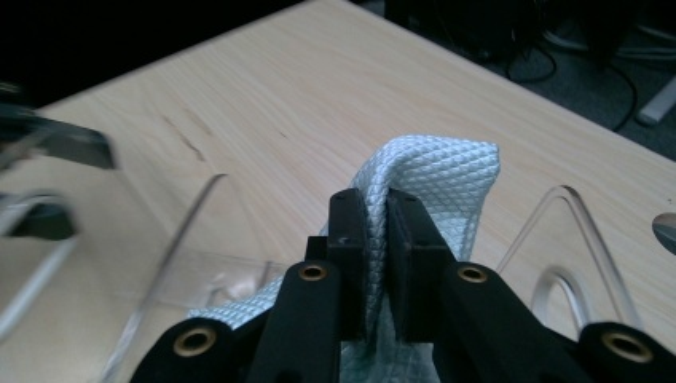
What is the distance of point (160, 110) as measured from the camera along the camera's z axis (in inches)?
15.66

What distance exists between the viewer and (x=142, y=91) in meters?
0.42

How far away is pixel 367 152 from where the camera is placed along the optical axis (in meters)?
0.35

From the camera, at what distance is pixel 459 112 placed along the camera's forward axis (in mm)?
386

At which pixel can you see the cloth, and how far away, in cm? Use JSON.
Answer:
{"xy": [447, 179], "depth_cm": 10.7}

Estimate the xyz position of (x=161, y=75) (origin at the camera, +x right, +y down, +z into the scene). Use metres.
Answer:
(-0.224, -0.147, 0.440)

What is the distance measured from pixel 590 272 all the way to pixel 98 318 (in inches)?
14.74

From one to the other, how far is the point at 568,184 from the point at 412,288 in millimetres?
319

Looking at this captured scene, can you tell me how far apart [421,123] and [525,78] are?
1445mm

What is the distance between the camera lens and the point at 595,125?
0.37m

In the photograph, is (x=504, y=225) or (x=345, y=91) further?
(x=345, y=91)

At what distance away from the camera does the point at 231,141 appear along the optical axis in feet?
1.20

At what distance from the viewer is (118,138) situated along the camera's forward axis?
372mm

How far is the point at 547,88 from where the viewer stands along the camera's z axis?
148.9 centimetres

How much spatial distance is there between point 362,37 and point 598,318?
420 mm

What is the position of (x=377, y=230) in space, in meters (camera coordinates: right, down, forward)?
(0.011, 0.010, 0.093)

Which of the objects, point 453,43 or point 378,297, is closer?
point 378,297

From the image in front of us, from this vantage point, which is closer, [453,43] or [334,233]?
[334,233]
